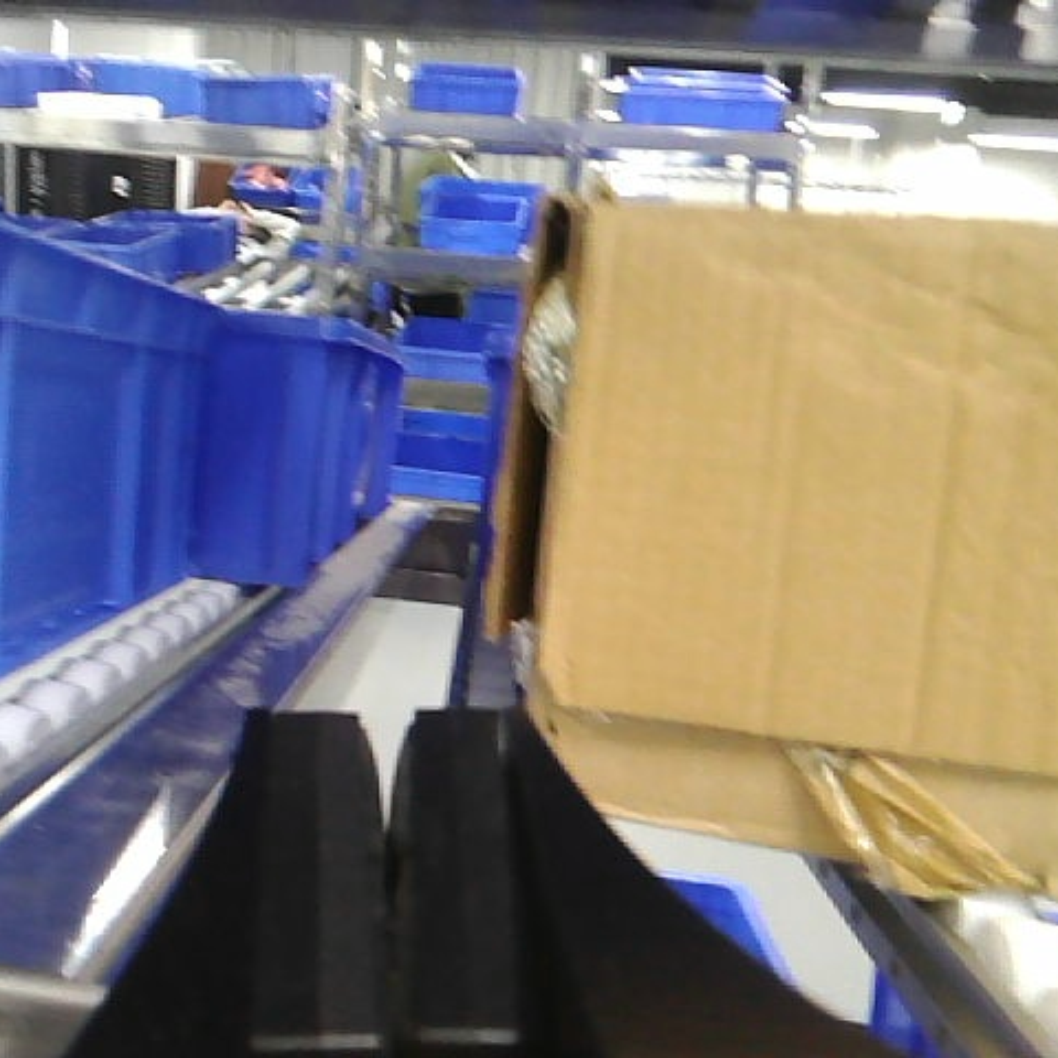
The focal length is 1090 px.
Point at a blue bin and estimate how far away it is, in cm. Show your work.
Location: (300, 406)
Opposite edges: (282, 584), (308, 318)
Size in the image = sqrt((308 - 282)**2 + (584 - 318)**2) = 267 px
Real size ~ 16.1 cm
Depth = focal length * real size / size in the image = 1090 * 16.1 / 267 = 65.7 cm
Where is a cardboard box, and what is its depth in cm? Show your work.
Location: (799, 523)
Opposite edges: (784, 844), (814, 217)
Size in the image = sqrt((814 - 784)**2 + (844 - 217)**2) = 628 px
Real size ~ 18.3 cm
Depth = focal length * real size / size in the image = 1090 * 18.3 / 628 = 31.8 cm
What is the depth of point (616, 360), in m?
0.32
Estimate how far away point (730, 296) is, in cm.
31.8
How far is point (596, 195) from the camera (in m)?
0.34
